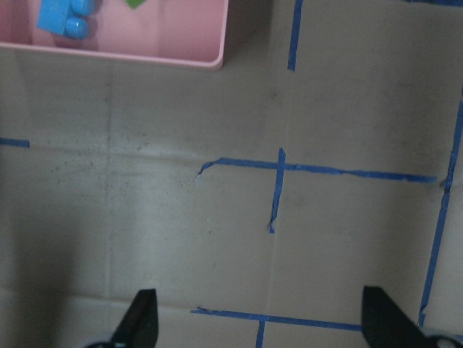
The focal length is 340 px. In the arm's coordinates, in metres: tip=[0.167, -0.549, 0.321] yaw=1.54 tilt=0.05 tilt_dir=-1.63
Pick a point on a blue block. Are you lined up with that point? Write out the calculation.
Blue block: at (60, 16)
Spot straight below the gripper: (253, 188)
Offset right in the picture ≈ -0.245 m
Offset up in the picture ≈ 0.236 m
Picture right, in the arm's axes = (cos(yaw), sin(yaw)) = (cos(1.54), sin(1.54)) = (0.031, 1.000)
Picture up, in the arm's axes = (-sin(yaw), cos(yaw)) = (-1.000, 0.031)
Move = offset right × picture right + offset up × picture up = -0.245 × (0.031, 1.000) + 0.236 × (-1.000, 0.031) = (-0.244, -0.238) m
Goal = tip + move = (0.167, -0.549) + (-0.244, -0.238) = (-0.077, -0.787) m
Distance to move = √((-0.244)² + (-0.238)²) = 0.341 m
Lined up (within 0.02 m)? 0.341 ≥ 0.02, so no
